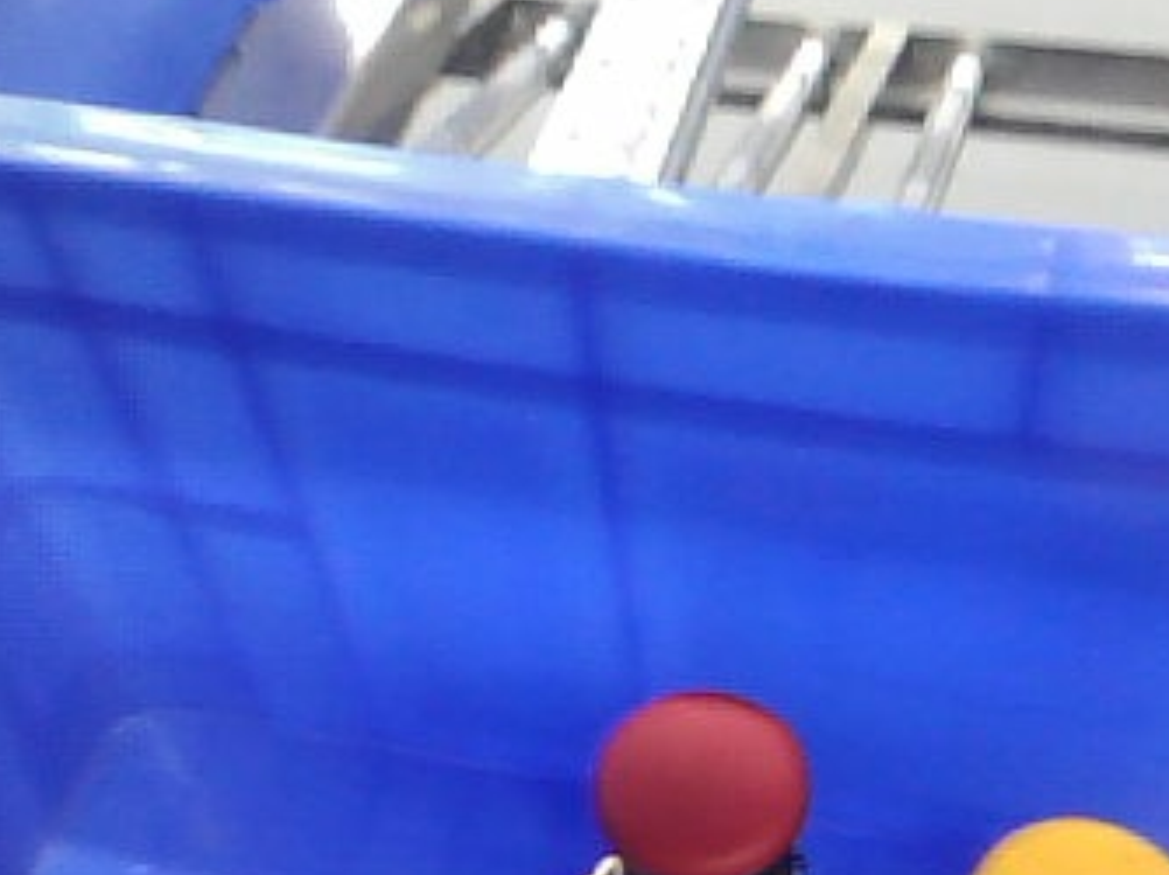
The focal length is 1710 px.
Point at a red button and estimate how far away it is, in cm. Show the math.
Position in the image: (701, 778)
Opposite edges: (596, 792), (806, 792)
Size in pixels = 806 − 596 = 210 px
Actual size ≈ 3.6 cm
Distance from the camera = focal length × actual size / size in pixels = 1710 × 3.6 / 210 = 29.3 cm
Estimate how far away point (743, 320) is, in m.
0.252
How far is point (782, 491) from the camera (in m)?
0.282
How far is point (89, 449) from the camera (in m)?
0.320
